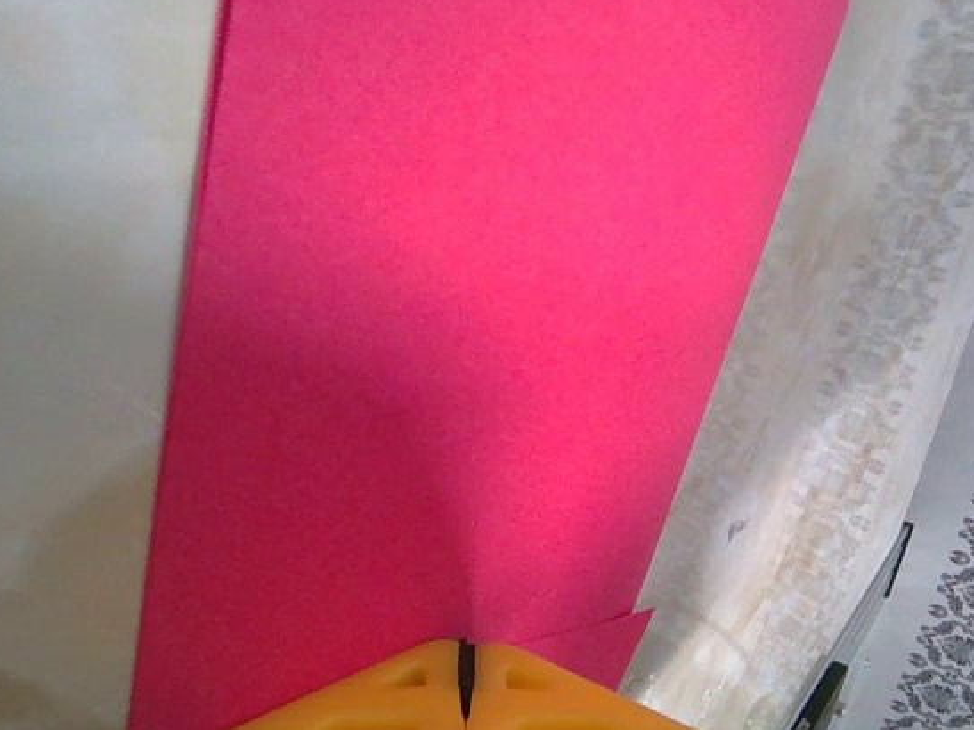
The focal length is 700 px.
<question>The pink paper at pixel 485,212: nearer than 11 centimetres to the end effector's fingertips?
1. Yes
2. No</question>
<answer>1</answer>
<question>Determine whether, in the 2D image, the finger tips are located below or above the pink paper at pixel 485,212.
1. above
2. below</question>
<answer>2</answer>
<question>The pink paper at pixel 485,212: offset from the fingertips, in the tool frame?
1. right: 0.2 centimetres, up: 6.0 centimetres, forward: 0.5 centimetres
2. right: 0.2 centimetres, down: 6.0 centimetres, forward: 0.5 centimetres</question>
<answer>1</answer>
